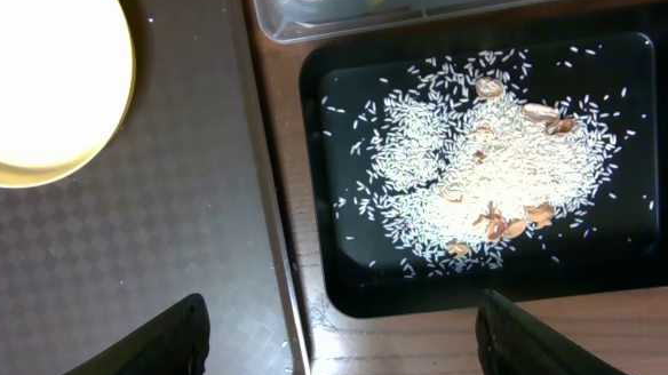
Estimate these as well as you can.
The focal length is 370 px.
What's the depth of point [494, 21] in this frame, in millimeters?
267mm or so.

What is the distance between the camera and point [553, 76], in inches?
10.7in.

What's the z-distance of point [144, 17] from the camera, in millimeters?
275mm or so.

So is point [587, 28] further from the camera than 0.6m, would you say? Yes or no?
no

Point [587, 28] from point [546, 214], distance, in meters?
Somewhere around 0.137m.

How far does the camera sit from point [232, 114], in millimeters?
Somewhere near 281mm.

